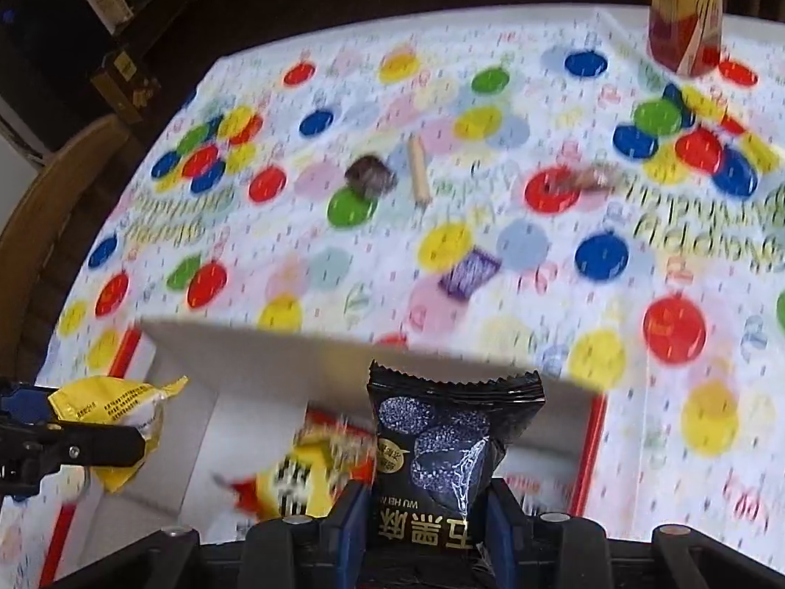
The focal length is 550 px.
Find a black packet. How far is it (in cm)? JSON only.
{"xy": [445, 437], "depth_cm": 13.8}
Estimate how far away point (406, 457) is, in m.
0.137
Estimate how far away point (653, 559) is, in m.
0.085
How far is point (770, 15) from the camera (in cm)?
139.5
